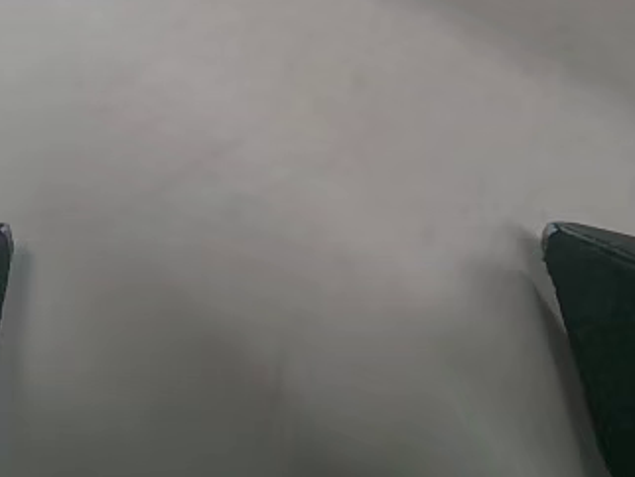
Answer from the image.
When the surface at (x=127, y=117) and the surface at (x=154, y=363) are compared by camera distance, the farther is the surface at (x=127, y=117).
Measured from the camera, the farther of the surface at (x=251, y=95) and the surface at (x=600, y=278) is the surface at (x=251, y=95).
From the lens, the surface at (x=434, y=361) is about 10.2 cm away.
